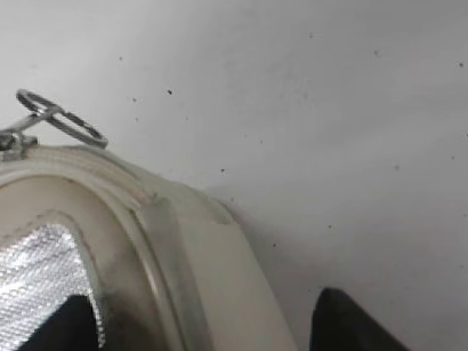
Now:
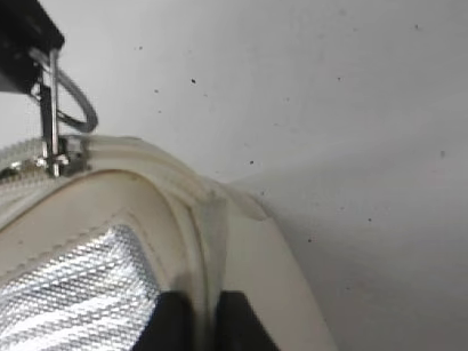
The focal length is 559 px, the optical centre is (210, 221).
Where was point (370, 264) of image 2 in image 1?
[329, 268]
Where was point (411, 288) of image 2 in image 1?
[365, 291]
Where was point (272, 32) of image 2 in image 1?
[244, 50]
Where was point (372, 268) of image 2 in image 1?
[331, 271]
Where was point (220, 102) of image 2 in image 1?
[195, 113]
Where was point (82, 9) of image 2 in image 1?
[66, 20]
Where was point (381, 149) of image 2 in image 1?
[341, 162]
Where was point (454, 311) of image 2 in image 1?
[404, 313]
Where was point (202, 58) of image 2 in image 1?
[179, 71]
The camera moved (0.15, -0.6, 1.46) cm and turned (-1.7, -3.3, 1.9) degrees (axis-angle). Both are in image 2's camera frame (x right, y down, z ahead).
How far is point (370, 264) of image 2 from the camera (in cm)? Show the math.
Same point in image 1: (329, 268)
Lens distortion: small
Corrected for the turn = (329, 268) rotated by (1.7, 3.3, -1.9) degrees = (364, 247)
Disparity in y = 247 - 264 = -17 px
Pixels from centre = 247 - 221 = 26 px
Depth = (focal length * move down - pixels from centre * move ahead) / disparity = (559 * (-0.6) - 26 * 1.46) / (-17) = (-335.4 - 37.96) / (-17) = -373.36 / (-17) = 22.0 cm
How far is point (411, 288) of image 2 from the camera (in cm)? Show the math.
Same point in image 1: (365, 291)
Lens distortion: small
Corrected for the turn = (365, 291) rotated by (1.7, 3.3, -1.9) degrees = (402, 270)
Disparity in y = 270 - 288 = -18 px
Pixels from centre = 270 - 221 = 49 px
Depth = (focal length * move down - pixels from centre * move ahead) / disparity = (559 * (-0.6) - 49 * 1.46) / (-18) = (-335.4 - 71.54) / (-18) = -406.94 / (-18) = 22.6 cm
